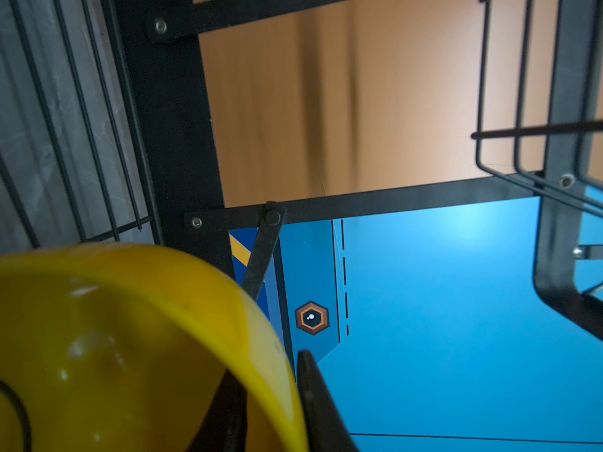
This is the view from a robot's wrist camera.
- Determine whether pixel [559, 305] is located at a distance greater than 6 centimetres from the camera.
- Yep.
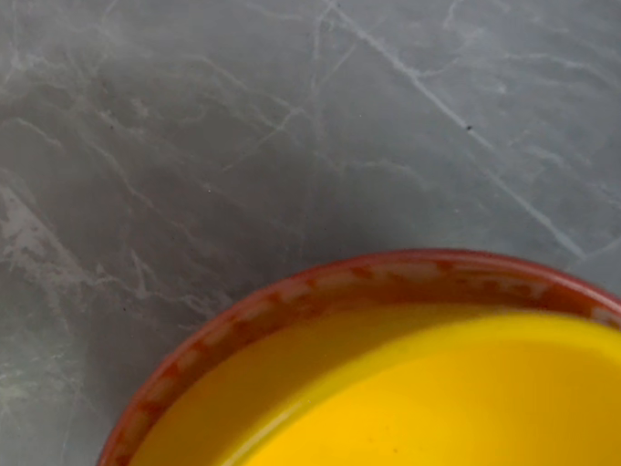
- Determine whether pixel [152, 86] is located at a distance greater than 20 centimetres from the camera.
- Nope.
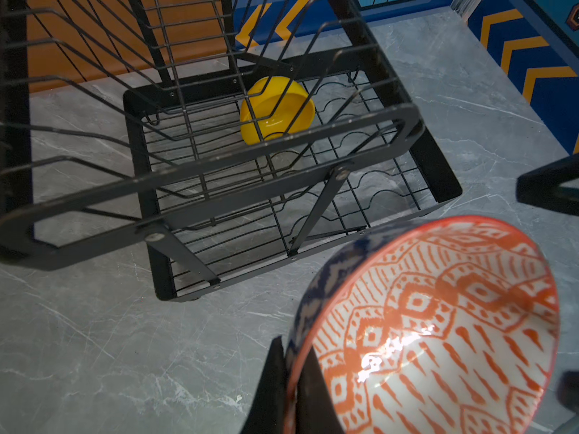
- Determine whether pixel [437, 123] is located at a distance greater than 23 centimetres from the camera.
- Yep.
